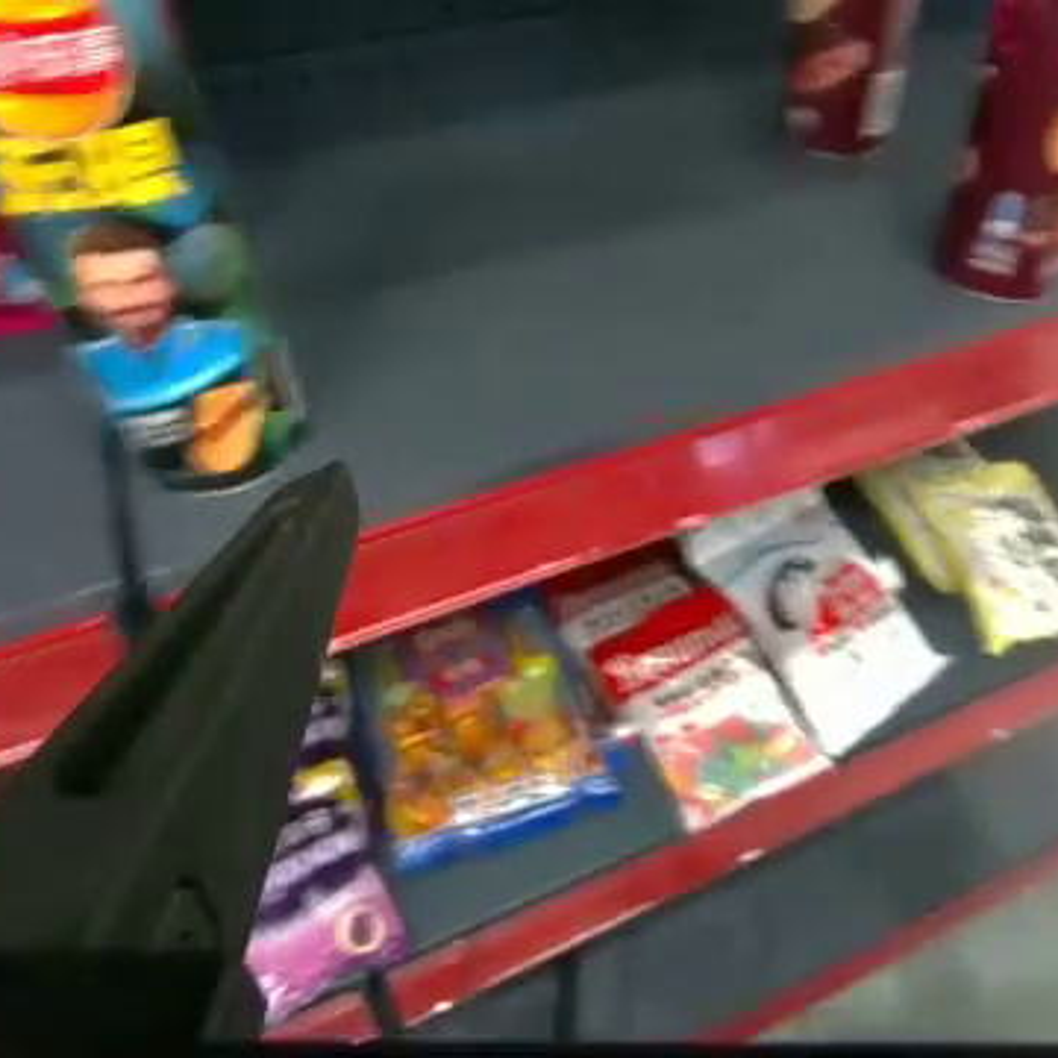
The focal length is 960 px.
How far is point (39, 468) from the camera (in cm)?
35.7
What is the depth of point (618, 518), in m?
0.37
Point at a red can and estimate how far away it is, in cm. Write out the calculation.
Pixel: (836, 92)
Edge pixels: (786, 77), (903, 77)
Apparent size = 903 - 786 = 117 px
True size ~ 6.3 cm
Distance from the camera = focal length * true size / apparent size = 960 * 6.3 / 117 = 51.7 cm
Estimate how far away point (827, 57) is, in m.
0.51
